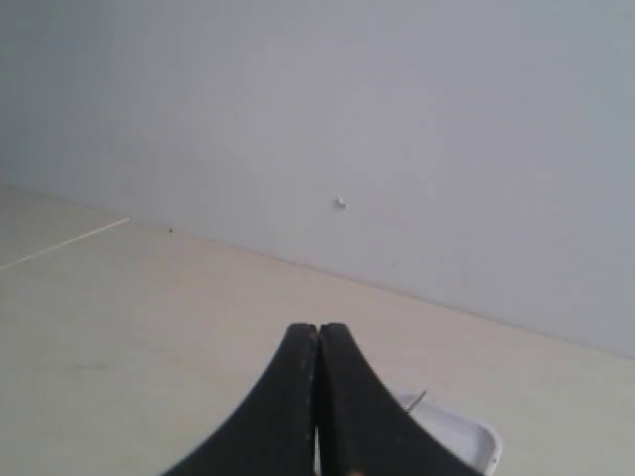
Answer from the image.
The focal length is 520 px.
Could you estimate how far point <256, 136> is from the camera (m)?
0.790 m
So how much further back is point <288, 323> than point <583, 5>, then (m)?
0.171 m
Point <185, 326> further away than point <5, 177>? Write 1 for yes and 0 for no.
0
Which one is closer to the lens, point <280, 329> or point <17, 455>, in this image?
point <17, 455>
